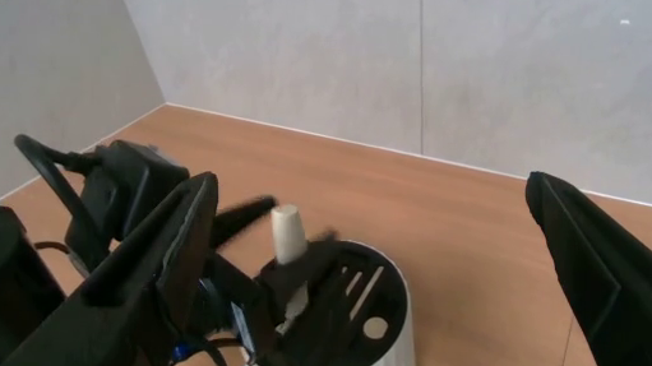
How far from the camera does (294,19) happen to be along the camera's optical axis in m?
0.820

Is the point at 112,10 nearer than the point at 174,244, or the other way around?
the point at 174,244

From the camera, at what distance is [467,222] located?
2.254 ft

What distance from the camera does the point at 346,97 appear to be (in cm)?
85.3

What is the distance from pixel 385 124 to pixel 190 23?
529 mm

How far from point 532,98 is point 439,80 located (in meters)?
0.154

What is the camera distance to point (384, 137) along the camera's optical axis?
0.855m

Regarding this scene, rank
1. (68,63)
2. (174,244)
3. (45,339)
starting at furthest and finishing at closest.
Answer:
(68,63) > (174,244) > (45,339)

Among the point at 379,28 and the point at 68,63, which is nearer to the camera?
the point at 379,28

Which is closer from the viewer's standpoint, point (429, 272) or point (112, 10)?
point (429, 272)

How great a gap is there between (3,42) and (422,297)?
0.968 m

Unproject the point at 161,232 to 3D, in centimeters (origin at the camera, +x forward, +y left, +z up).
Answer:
(9.6, 3.7, -1.1)

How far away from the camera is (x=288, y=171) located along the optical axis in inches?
34.59

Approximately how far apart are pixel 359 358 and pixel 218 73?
0.877 meters

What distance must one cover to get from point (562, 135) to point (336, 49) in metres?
0.426

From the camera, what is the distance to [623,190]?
0.638 m

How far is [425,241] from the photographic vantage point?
675mm

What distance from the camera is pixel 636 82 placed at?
54.9 centimetres

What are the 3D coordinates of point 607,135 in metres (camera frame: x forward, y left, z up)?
(0.607, -0.424, 0.071)

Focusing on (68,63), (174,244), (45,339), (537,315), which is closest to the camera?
(45,339)

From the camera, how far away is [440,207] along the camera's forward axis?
723 millimetres

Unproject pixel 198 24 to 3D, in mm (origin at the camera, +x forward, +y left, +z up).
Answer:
(983, 293, 365)

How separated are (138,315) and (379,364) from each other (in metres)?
0.272
